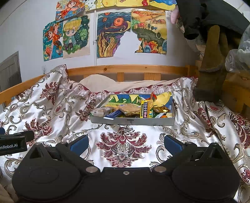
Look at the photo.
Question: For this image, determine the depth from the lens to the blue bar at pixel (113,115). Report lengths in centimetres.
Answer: 47.0 cm

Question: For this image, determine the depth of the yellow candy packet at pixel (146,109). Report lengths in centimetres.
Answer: 46.2 cm

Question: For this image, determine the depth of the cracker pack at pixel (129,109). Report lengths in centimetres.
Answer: 48.2 cm

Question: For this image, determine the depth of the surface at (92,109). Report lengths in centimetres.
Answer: 59.5 cm

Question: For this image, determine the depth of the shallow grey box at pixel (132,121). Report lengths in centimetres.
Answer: 43.9 cm

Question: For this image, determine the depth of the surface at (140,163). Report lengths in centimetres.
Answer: 28.9 cm

